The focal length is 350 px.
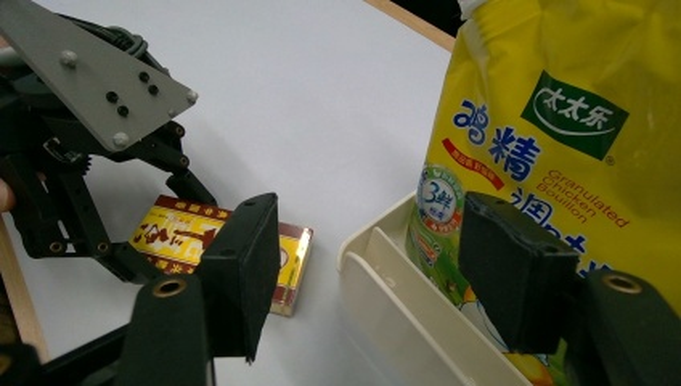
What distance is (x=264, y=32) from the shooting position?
0.46 m

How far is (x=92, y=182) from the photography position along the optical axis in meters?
0.29

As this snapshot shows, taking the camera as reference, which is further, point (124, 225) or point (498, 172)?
point (124, 225)

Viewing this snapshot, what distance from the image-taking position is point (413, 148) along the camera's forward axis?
1.159 ft

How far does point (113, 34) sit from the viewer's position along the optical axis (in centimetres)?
18.1

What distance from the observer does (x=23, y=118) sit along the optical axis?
0.548ft

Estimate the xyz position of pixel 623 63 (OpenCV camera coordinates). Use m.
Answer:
(0.084, -0.038, 0.102)

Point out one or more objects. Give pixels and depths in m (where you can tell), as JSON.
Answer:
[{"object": "cream bin", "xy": [402, 296]}, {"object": "yellow pouch", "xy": [562, 121], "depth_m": 0.122}]

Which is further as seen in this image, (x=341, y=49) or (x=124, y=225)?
(x=341, y=49)

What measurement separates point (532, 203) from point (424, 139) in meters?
0.22

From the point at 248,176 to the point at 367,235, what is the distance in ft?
0.45

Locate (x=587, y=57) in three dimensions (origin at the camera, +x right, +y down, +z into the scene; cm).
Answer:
(7.8, -4.3, 11.0)

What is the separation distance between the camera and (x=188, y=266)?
230 millimetres

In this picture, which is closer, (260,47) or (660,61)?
(660,61)

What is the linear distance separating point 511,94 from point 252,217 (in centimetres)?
11.2

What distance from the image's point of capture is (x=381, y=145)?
351 millimetres

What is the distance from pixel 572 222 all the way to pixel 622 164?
0.097ft

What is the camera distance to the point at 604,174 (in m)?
0.12
